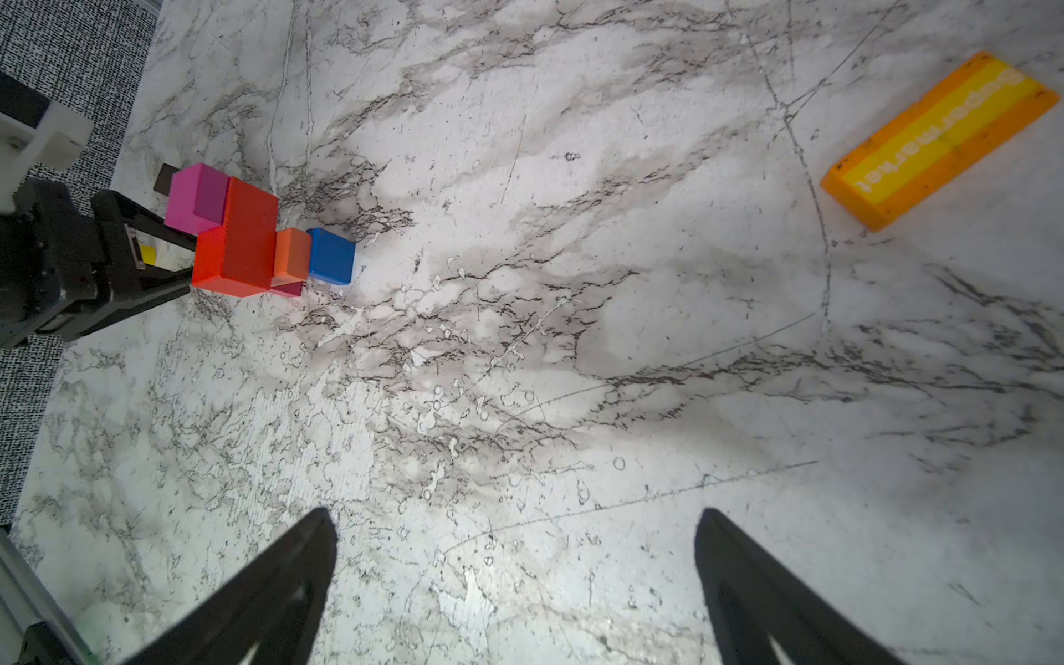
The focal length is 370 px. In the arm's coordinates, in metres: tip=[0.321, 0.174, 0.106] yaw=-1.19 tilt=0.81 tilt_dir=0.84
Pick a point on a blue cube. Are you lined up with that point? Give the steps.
Blue cube: at (330, 247)
Going straight down, the gripper lands at: (596, 477)
Gap right in the picture ≈ -0.170 m
Gap up in the picture ≈ 0.133 m
Picture right, in the arm's axes = (cos(yaw), sin(yaw)) = (cos(-1.19), sin(-1.19)) = (0.372, -0.928)
Picture up, in the arm's axes = (-sin(yaw), cos(yaw)) = (0.928, 0.372)
Move = gap right · picture right + gap up · picture up = -0.170 · (0.372, -0.928) + 0.133 · (0.928, 0.372) = (0.060, 0.207) m
Goal = tip + move = (0.321, 0.174) + (0.060, 0.207) = (0.381, 0.381) m
Length of the move = √(0.060² + 0.207²) = 0.216 m
Lined up (within 0.02 m)? 0.216 ≥ 0.02, so no
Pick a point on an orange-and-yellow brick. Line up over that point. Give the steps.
Orange-and-yellow brick: at (899, 160)
Going straight down, the gripper lands at: (596, 477)
Gap right in the picture ≈ 0.123 m
Gap up in the picture ≈ 0.111 m
Picture right, in the arm's axes = (cos(yaw), sin(yaw)) = (cos(-1.19), sin(-1.19)) = (0.372, -0.928)
Picture up, in the arm's axes = (-sin(yaw), cos(yaw)) = (0.928, 0.372)
Move = gap right · picture right + gap up · picture up = 0.123 · (0.372, -0.928) + 0.111 · (0.928, 0.372) = (0.149, -0.073) m
Goal = tip + move = (0.321, 0.174) + (0.149, -0.073) = (0.470, 0.101) m
Length of the move = √(0.149² + (-0.073)²) = 0.166 m
Lined up before the move (within 0.02 m)? 0.166 ≥ 0.02, so no
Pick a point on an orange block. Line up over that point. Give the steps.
Orange block: at (293, 241)
Going straight down, the gripper lands at: (596, 477)
Gap right in the picture ≈ -0.175 m
Gap up in the picture ≈ 0.129 m
Picture right, in the arm's axes = (cos(yaw), sin(yaw)) = (cos(-1.19), sin(-1.19)) = (0.372, -0.928)
Picture up, in the arm's axes = (-sin(yaw), cos(yaw)) = (0.928, 0.372)
Move = gap right · picture right + gap up · picture up = -0.175 · (0.372, -0.928) + 0.129 · (0.928, 0.372) = (0.055, 0.210) m
Goal = tip + move = (0.321, 0.174) + (0.055, 0.210) = (0.376, 0.384) m
Length of the move = √(0.055² + 0.210²) = 0.217 m
Lined up before the move (within 0.02 m)? 0.217 ≥ 0.02, so no
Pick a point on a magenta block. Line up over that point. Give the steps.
Magenta block: at (197, 185)
Going straight down, the gripper lands at: (596, 477)
Gap right in the picture ≈ -0.190 m
Gap up in the picture ≈ 0.143 m
Picture right, in the arm's axes = (cos(yaw), sin(yaw)) = (cos(-1.19), sin(-1.19)) = (0.372, -0.928)
Picture up, in the arm's axes = (-sin(yaw), cos(yaw)) = (0.928, 0.372)
Move = gap right · picture right + gap up · picture up = -0.190 · (0.372, -0.928) + 0.143 · (0.928, 0.372) = (0.062, 0.230) m
Goal = tip + move = (0.321, 0.174) + (0.062, 0.230) = (0.383, 0.404) m
Length of the move = √(0.062² + 0.230²) = 0.238 m
Lined up before the move (within 0.02 m)? 0.238 ≥ 0.02, so no
